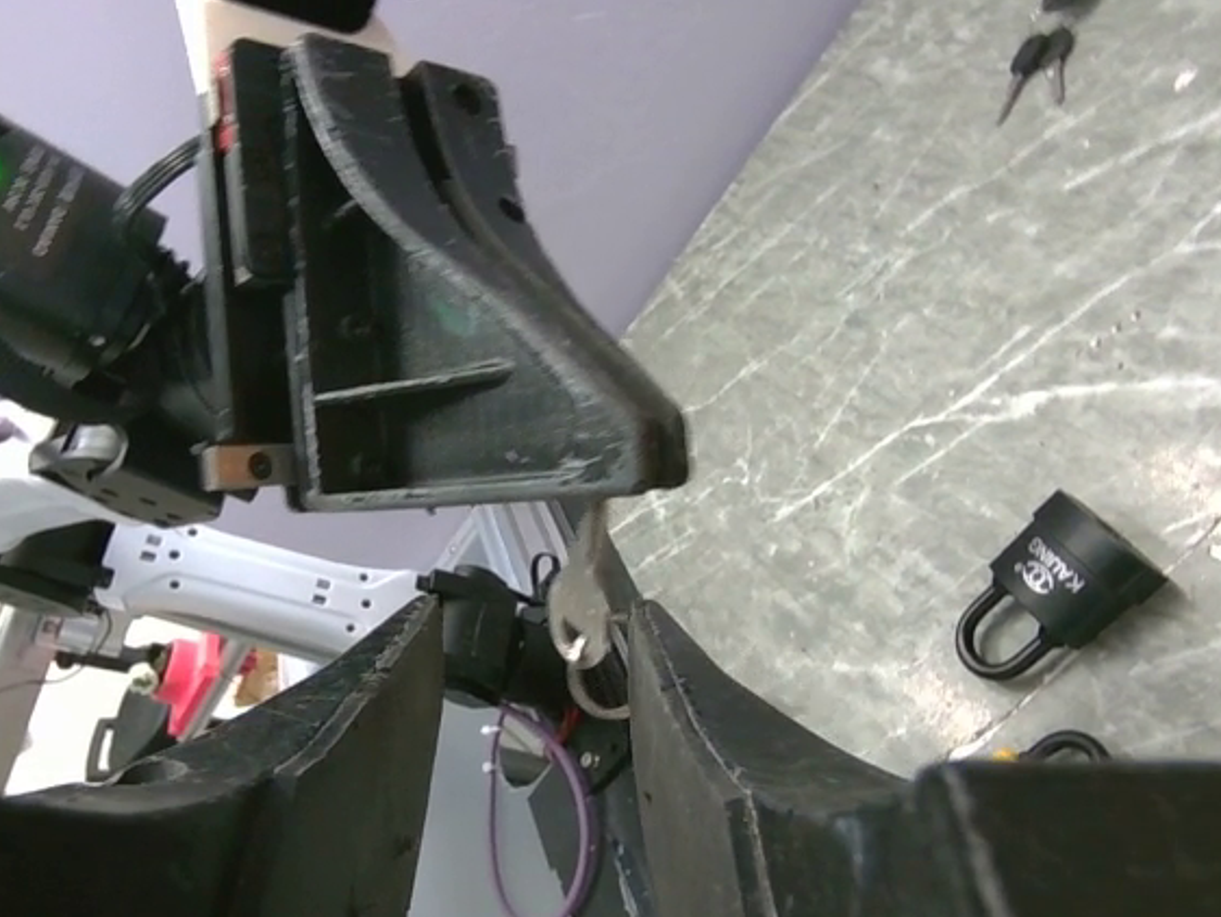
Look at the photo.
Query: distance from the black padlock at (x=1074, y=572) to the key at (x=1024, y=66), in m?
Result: 0.337 metres
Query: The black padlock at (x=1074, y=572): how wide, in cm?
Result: 5.2 centimetres
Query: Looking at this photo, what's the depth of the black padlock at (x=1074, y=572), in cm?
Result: 36.3 centimetres
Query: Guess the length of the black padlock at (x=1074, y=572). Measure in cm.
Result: 8.7 centimetres
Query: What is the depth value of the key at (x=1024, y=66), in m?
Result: 0.513 metres
